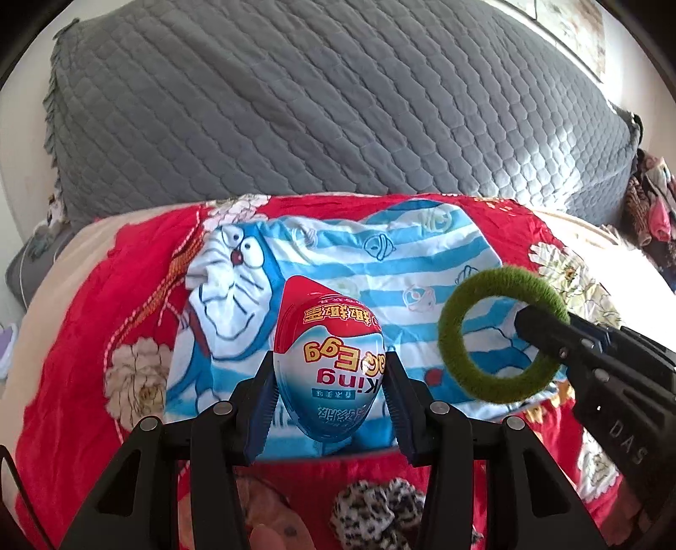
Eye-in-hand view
To grasp the egg, the gripper must open about 4 centimeters.
